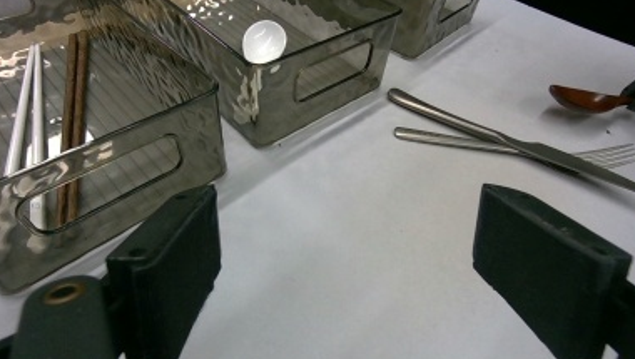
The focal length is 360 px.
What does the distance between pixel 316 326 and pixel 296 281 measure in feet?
0.10

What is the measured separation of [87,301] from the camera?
0.197 feet

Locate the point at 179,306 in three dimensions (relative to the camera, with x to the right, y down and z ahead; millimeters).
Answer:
(-28, 26, 74)

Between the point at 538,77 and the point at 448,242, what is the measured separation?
10.42 inches

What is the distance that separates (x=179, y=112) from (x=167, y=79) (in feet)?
0.28

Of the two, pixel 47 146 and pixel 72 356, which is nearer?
pixel 72 356

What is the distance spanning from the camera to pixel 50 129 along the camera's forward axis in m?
0.28

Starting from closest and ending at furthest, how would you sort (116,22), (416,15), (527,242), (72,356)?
(72,356) < (527,242) < (116,22) < (416,15)

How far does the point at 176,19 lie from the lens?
28.4 cm

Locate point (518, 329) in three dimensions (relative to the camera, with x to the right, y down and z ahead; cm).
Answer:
(11.9, 8.9, 21.2)

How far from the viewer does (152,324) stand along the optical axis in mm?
66

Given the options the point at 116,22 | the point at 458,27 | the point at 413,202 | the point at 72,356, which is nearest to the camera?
the point at 72,356

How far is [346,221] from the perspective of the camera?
25.3 centimetres

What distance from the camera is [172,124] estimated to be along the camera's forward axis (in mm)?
204

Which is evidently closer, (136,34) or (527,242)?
(527,242)

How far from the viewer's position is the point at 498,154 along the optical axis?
12.21 inches

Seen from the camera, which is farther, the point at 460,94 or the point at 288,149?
the point at 460,94

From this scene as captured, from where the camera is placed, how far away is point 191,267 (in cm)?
8.0

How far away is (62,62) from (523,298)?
40.8cm

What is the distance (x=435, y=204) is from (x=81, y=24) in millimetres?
382

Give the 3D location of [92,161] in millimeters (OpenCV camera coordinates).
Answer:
(-113, -9, 182)

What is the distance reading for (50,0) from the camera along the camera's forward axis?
340 millimetres

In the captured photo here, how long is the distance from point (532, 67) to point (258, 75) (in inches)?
13.29
